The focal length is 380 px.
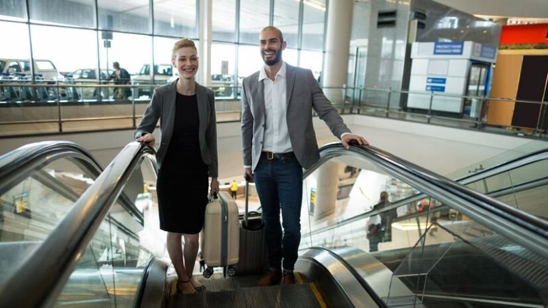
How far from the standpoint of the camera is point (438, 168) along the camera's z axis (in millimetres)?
11602

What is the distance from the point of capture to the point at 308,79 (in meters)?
2.79

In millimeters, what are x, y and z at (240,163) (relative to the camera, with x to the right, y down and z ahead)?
(-1049, 314, 12078)

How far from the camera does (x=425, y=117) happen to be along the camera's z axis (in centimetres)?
1170

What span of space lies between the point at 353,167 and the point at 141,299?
43.2 feet

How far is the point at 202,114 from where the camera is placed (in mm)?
2635

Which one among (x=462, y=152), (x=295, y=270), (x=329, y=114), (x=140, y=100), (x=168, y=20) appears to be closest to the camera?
(x=329, y=114)

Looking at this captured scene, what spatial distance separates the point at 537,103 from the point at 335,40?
325 inches

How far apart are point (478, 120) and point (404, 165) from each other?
31.4 feet

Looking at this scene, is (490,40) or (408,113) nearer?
(408,113)

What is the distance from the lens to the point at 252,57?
16172 mm

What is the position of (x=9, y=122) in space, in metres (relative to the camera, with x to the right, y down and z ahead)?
(-5.24, -0.63, 7.57)

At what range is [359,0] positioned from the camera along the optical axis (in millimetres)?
17031

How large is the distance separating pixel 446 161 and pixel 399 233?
8.25m

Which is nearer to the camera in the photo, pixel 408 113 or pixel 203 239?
pixel 203 239

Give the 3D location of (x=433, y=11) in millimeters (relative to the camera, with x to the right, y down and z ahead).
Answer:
(6493, -5823, 15594)

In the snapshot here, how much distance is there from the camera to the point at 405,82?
15414 mm

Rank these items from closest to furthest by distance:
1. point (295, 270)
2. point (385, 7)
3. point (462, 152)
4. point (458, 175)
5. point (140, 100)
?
point (295, 270), point (458, 175), point (140, 100), point (462, 152), point (385, 7)

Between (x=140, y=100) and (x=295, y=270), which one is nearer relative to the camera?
(x=295, y=270)

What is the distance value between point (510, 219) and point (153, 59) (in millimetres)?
13437

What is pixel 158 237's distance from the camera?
566 cm

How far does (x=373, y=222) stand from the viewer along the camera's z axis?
15.4 feet

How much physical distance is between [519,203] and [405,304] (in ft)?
9.41
